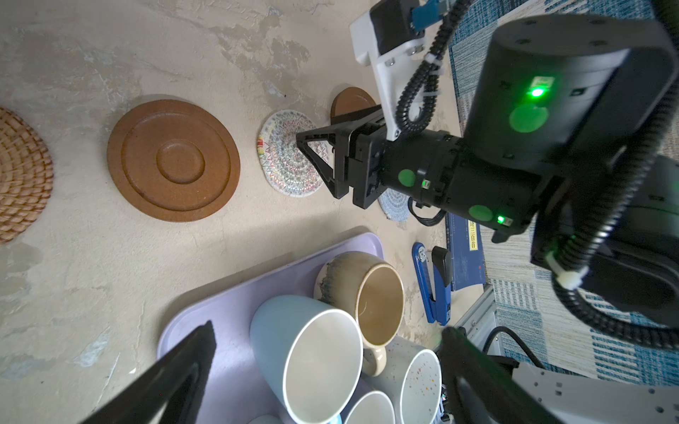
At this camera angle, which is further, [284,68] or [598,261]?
[284,68]

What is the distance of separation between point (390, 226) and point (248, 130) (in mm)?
272

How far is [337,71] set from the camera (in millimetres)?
364

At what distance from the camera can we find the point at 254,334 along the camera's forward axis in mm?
238

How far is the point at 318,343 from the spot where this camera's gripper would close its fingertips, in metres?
0.169

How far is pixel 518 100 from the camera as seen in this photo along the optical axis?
12.3cm

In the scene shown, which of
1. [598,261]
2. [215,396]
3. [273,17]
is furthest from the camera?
[273,17]

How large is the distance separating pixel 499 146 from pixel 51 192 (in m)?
0.314

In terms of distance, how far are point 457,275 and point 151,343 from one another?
1.806ft

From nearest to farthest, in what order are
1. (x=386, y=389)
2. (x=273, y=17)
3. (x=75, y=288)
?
(x=75, y=288), (x=386, y=389), (x=273, y=17)

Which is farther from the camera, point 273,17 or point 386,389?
point 273,17

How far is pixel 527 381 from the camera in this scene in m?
0.357

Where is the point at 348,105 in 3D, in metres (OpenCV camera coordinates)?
(0.030, -0.145, 0.365)

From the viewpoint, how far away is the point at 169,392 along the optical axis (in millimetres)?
67

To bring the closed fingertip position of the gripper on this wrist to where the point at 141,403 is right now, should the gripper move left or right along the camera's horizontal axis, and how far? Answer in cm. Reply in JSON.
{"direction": "left", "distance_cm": 4.6}

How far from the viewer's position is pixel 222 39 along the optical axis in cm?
26.5

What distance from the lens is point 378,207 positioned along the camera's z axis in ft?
1.319

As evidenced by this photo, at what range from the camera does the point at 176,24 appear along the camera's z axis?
23.9cm

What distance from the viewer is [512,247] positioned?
623 millimetres

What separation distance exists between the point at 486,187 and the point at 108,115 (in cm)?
30.9

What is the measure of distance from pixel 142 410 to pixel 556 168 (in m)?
0.201

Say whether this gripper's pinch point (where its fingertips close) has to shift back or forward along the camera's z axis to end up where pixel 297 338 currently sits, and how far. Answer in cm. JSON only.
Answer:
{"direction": "forward", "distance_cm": 8.5}

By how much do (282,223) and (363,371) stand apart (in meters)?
0.197

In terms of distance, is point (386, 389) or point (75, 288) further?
point (386, 389)

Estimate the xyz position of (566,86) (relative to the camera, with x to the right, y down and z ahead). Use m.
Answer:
(0.109, -0.052, 0.109)

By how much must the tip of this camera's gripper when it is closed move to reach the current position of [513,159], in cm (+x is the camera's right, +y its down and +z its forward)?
(10.8, -7.6, 4.3)

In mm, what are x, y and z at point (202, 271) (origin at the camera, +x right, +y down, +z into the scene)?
(-126, 61, 237)
